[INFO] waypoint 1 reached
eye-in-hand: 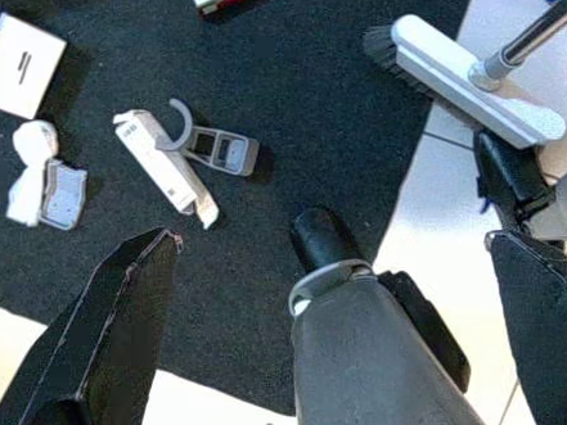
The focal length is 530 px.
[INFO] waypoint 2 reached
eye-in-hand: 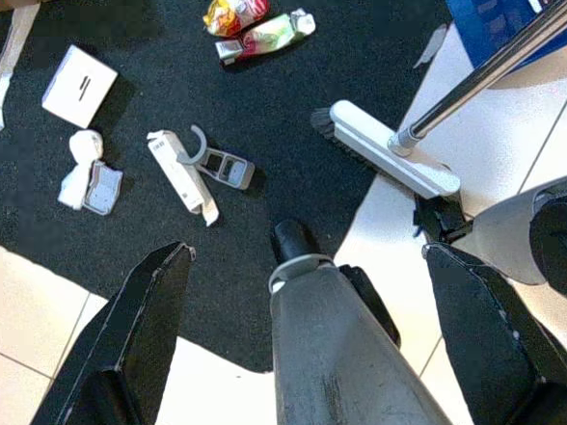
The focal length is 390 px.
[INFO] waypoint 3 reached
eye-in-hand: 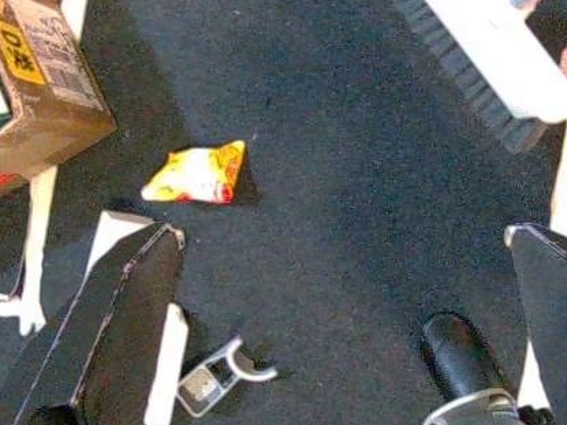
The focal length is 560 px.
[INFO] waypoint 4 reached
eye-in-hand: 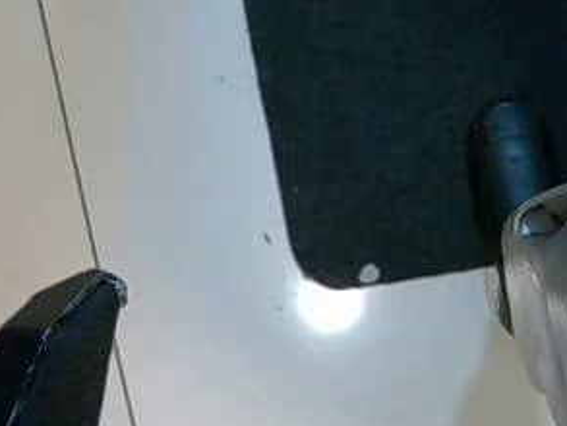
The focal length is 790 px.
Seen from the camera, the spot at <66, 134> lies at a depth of 0.701 metres.
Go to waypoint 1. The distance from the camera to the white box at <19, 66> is 0.590 metres.
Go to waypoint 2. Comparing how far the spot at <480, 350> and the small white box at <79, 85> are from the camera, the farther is the small white box at <79, 85>.
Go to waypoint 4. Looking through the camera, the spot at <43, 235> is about 0.716 metres away.
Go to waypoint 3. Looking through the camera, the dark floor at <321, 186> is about 0.668 metres away.
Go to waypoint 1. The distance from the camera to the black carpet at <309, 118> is 0.636 metres.
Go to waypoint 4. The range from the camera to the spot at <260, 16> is 0.658 metres.
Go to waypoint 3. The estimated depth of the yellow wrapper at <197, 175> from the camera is 0.656 metres.
